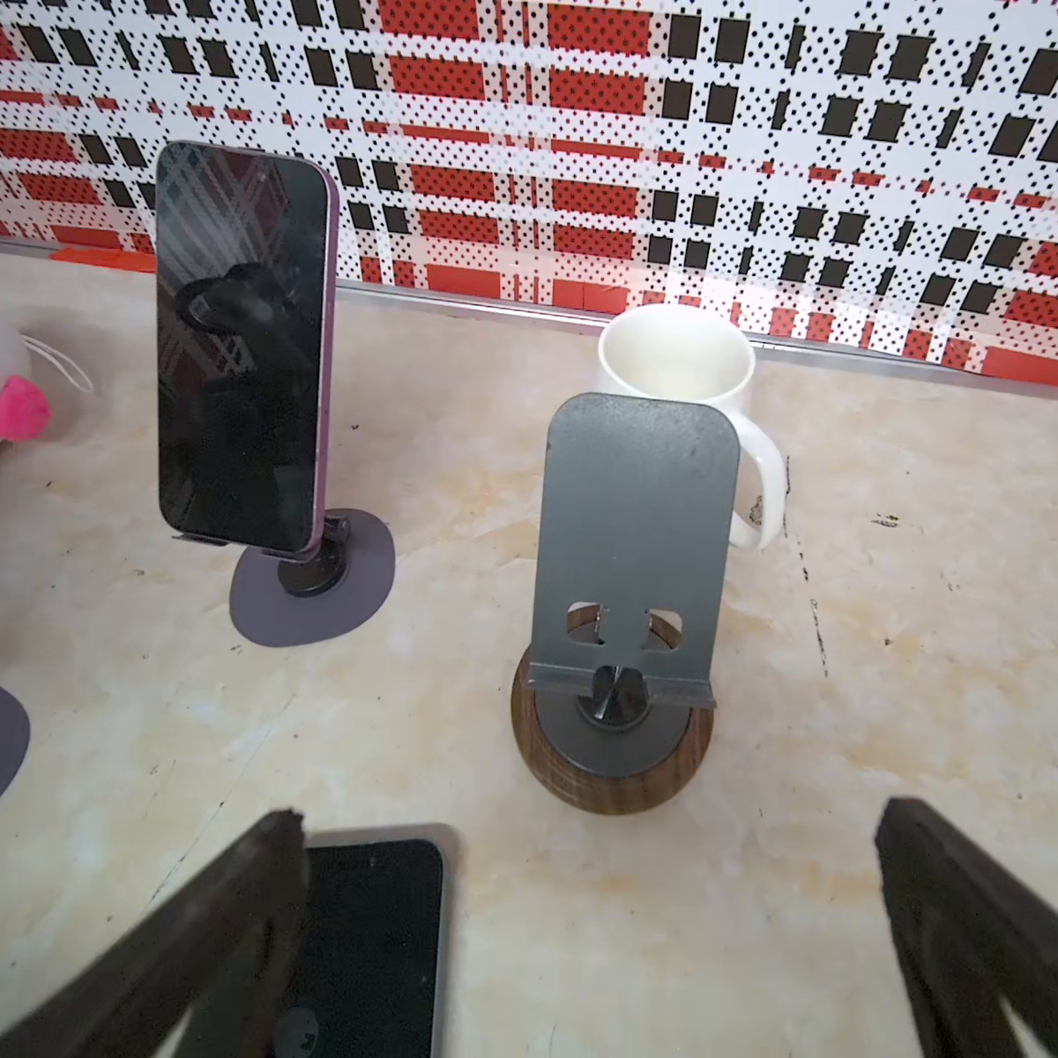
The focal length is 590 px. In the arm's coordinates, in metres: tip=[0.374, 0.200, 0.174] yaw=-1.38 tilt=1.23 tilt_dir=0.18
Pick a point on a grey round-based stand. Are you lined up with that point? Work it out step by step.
Grey round-based stand: pixel (279, 619)
Spot straight below the gripper: (579, 1005)
Gap right in the image ≈ -0.152 m
Gap up in the image ≈ 0.145 m
Image right, in the arm's axes = (cos(yaw), sin(yaw)) = (cos(-1.38), sin(-1.38)) = (0.190, -0.982)
Image up, in the arm's axes = (-sin(yaw), cos(yaw)) = (0.982, 0.190)
Move = gap right * image right + gap up * image up = -0.152 * (0.190, -0.982) + 0.145 * (0.982, 0.190) = (0.114, 0.177) m
Target = tip + move = (0.374, 0.200) + (0.114, 0.177) = (0.488, 0.377) m
Length of the move = sqrt(0.114^2 + 0.177^2) = 0.211 m
Lined up (within 0.02 m)? 0.211 >= 0.02, so no
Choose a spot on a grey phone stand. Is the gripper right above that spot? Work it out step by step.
Grey phone stand: pixel (614, 747)
Spot straight below the gripper: (579, 1005)
Gap right in the image ≈ 0.015 m
Gap up in the image ≈ 0.082 m
Image right, in the arm's axes = (cos(yaw), sin(yaw)) = (cos(-1.38), sin(-1.38)) = (0.190, -0.982)
Image up, in the arm's axes = (-sin(yaw), cos(yaw)) = (0.982, 0.190)
Move = gap right * image right + gap up * image up = 0.015 * (0.190, -0.982) + 0.082 * (0.982, 0.190) = (0.083, 0.001) m
Target = tip + move = (0.374, 0.200) + (0.083, 0.001) = (0.457, 0.201) m
Length of the move = sqrt(0.083^2 + 0.001^2) = 0.083 m
Lined up (within 0.02 m)? 0.083 >= 0.02, so no
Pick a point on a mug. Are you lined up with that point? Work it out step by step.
Mug: pixel (673, 354)
Spot straight below the gripper: (579, 1005)
Gap right in the image ≈ 0.052 m
Gap up in the image ≈ 0.268 m
Image right, in the arm's axes = (cos(yaw), sin(yaw)) = (cos(-1.38), sin(-1.38)) = (0.190, -0.982)
Image up, in the arm's axes = (-sin(yaw), cos(yaw)) = (0.982, 0.190)
Move = gap right * image right + gap up * image up = 0.052 * (0.190, -0.982) + 0.268 * (0.982, 0.190) = (0.273, 0.000) m
Target = tip + move = (0.374, 0.200) + (0.273, 0.000) = (0.647, 0.200) m
Length of the move = sqrt(0.273^2 + 0.000^2) = 0.273 m
Lined up (within 0.02 m)? 0.273 >= 0.02, so no
